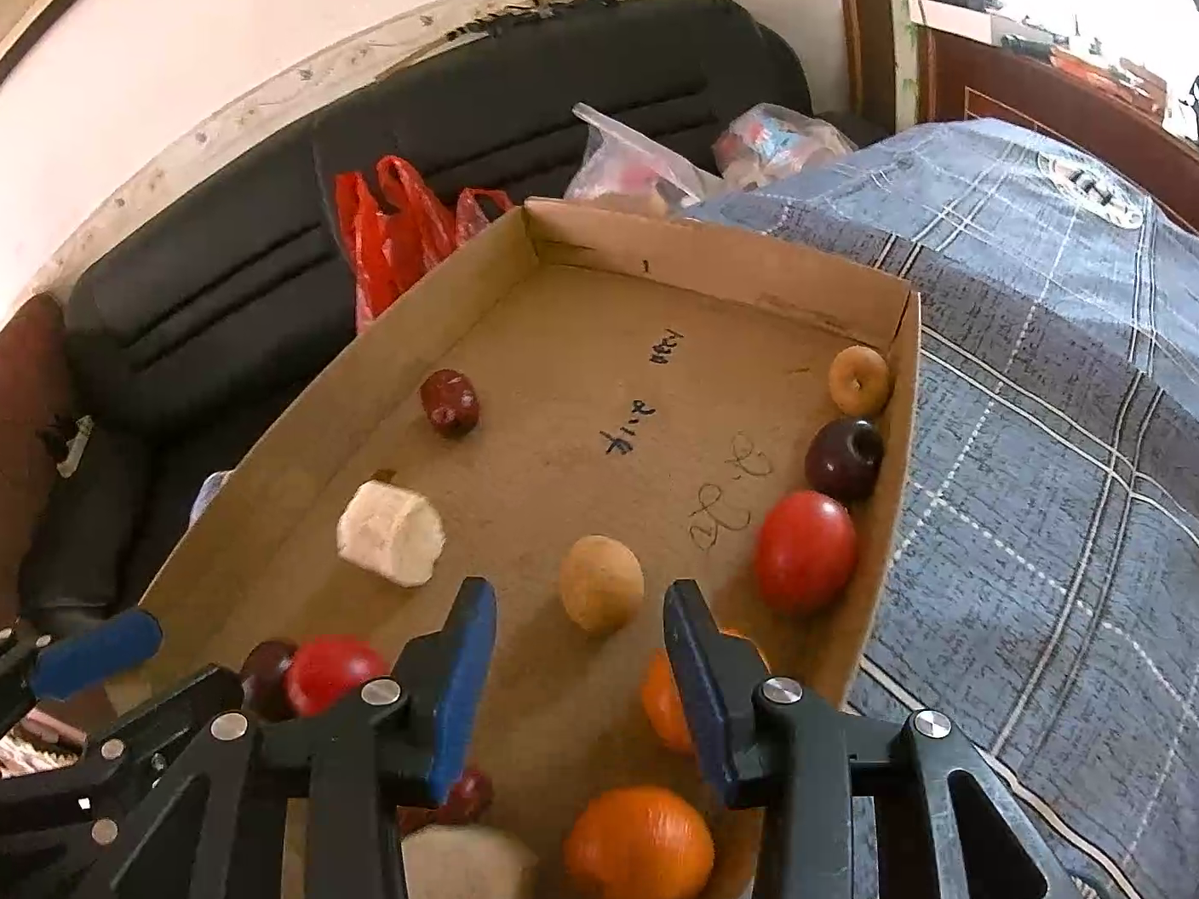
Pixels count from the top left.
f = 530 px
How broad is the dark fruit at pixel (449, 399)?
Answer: 2.2 centimeters
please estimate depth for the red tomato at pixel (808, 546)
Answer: 13.3 centimeters
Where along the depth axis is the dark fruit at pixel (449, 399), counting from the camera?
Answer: 20.2 centimeters
